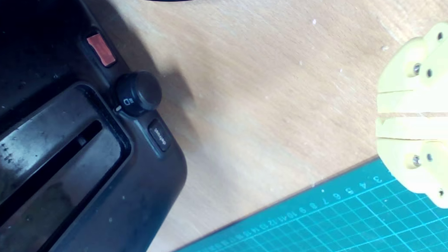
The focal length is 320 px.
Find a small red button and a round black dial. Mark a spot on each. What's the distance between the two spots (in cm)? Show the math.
Small red button: pixel (100, 49), depth ~ 25.9 cm
Round black dial: pixel (136, 92), depth ~ 25.6 cm
Offset across the image ~ 4.5 cm
Depth offset = 25.9 - 25.6 = 0.3 cm
Straight-line distance = sqrt(offset across the image**2 + depth offset**2) = sqrt(4.5**2 + 0.3**2) = 4.5 cm
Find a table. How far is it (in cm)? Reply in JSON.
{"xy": [269, 87], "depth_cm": 28.4}
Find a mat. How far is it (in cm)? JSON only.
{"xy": [321, 235], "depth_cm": 35.8}
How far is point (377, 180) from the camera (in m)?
0.292
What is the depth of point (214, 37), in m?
0.279
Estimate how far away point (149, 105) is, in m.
0.263
